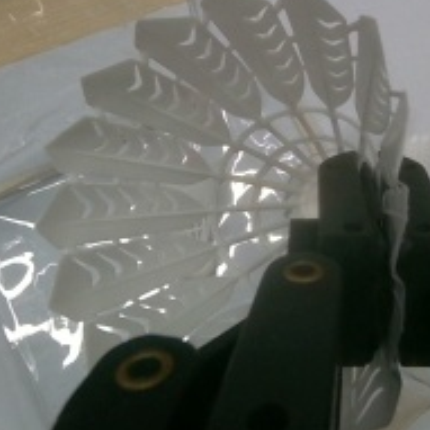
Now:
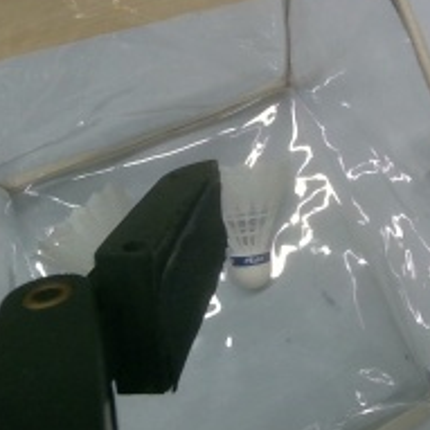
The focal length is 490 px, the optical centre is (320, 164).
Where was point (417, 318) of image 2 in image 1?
hidden
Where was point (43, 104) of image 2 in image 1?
out of view
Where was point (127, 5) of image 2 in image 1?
[52, 24]
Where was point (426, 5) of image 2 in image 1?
out of view
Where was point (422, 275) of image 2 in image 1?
hidden
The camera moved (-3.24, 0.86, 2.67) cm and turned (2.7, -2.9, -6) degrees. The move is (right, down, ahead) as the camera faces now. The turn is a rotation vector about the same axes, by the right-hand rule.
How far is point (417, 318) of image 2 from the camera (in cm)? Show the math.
In image 1: hidden, so can't triangulate
Depth by eye ≈ 33.0 cm
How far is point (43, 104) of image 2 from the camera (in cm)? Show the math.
In image 1: out of view, so can't triangulate
Depth by eye ≈ 33.9 cm
